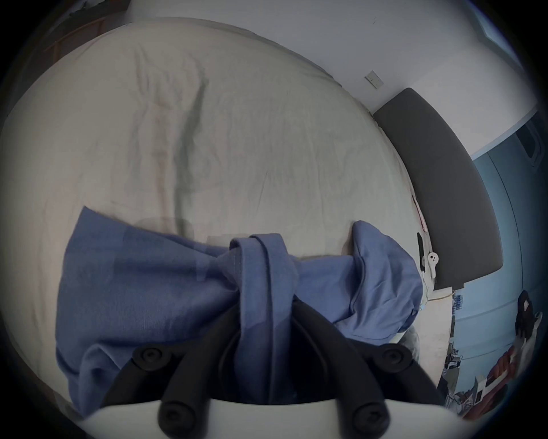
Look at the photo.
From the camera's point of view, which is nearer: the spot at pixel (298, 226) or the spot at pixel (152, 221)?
spot at pixel (152, 221)
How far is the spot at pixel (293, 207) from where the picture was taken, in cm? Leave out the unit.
16.9
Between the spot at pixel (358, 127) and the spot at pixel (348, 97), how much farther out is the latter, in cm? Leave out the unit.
27.3
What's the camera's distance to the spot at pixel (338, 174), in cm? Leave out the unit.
24.9
